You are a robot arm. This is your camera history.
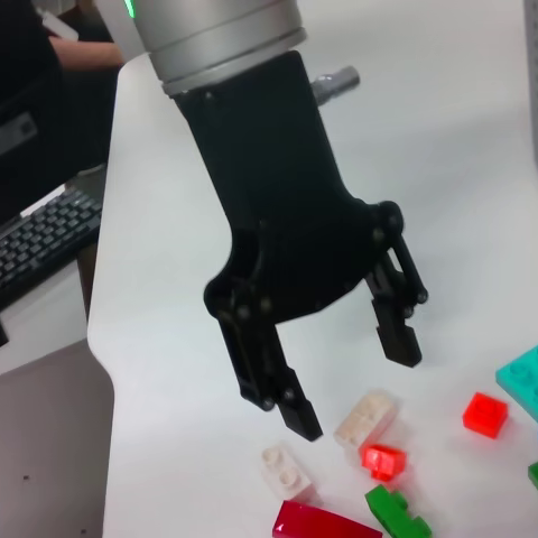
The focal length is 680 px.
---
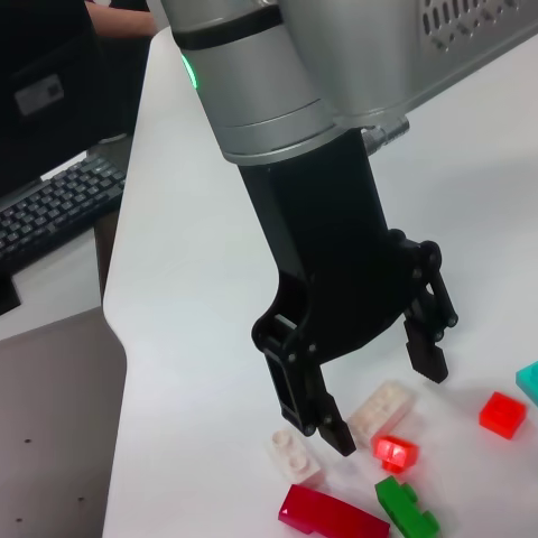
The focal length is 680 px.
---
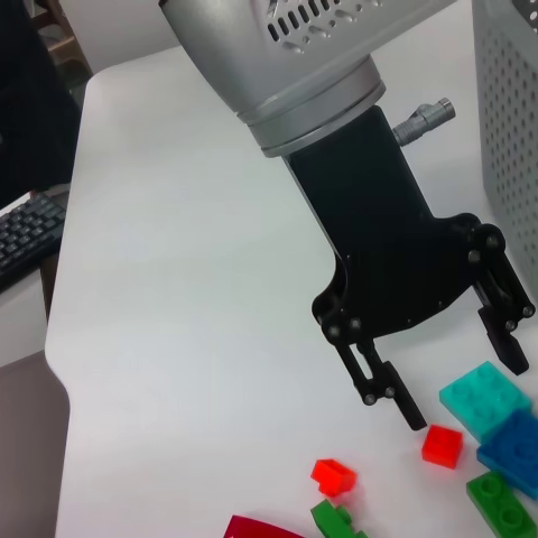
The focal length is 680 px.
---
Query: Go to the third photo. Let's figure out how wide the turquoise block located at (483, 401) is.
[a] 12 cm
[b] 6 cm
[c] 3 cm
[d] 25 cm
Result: c
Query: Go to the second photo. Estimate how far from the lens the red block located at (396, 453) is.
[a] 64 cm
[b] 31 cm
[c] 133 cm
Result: b
